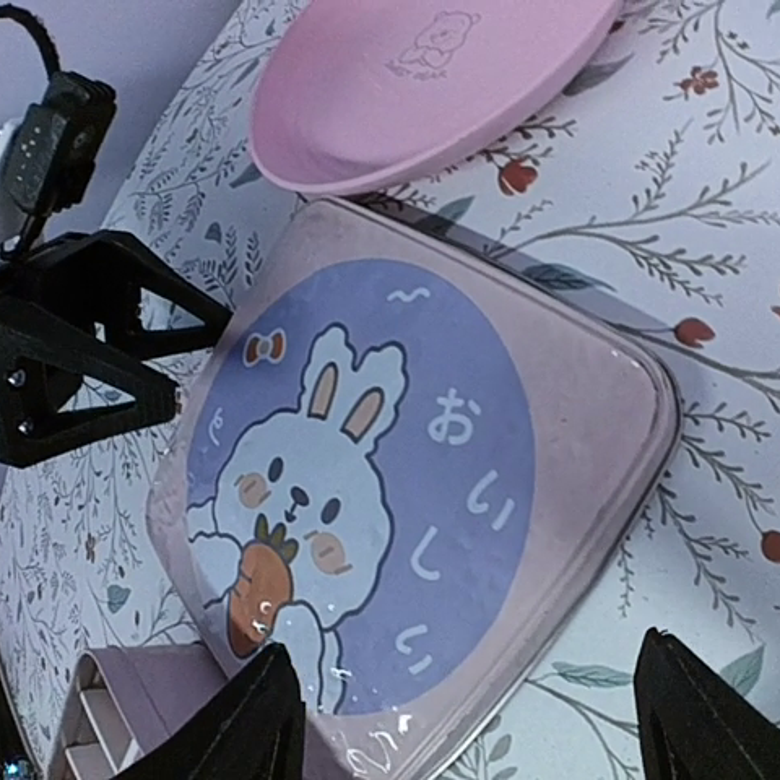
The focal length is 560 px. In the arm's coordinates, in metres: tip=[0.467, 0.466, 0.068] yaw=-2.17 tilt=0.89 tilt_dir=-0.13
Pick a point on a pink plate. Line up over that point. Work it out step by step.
Pink plate: at (379, 90)
Where the gripper would land: (569, 632)
Error right in the picture ≈ -0.066 m
Error up in the picture ≈ 0.226 m
Picture right, in the arm's axes = (cos(yaw), sin(yaw)) = (cos(-2.17), sin(-2.17)) = (-0.564, -0.826)
Picture up, in the arm's axes = (-sin(yaw), cos(yaw)) = (0.826, -0.564)
Move = error right × picture right + error up × picture up = -0.066 × (-0.564, -0.826) + 0.226 × (0.826, -0.564) = (0.224, -0.073) m
Goal = tip + move = (0.467, 0.466) + (0.224, -0.073) = (0.691, 0.393) m
Length of the move = √(0.224² + (-0.073)²) = 0.236 m
Lined up to begin with (within 0.02 m)? 0.236 ≥ 0.02, so no
